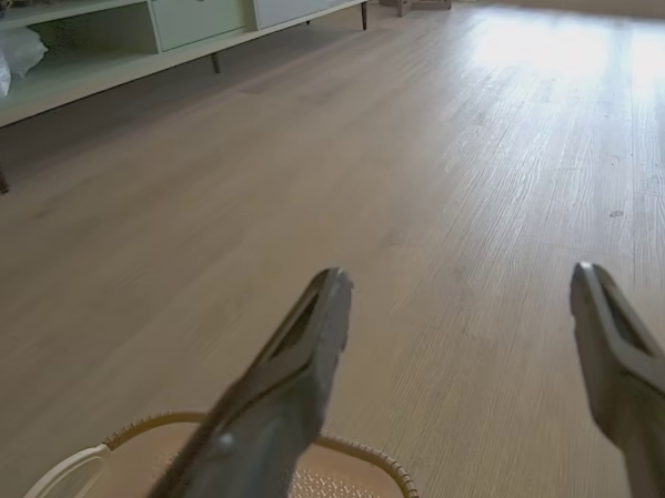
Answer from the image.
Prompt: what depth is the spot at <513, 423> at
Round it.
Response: 0.7 metres

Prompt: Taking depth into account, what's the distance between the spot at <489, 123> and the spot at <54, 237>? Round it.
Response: 1.1 metres

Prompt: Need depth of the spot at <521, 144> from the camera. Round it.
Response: 1.4 metres

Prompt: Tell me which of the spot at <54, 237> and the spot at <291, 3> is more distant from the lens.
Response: The spot at <291, 3>

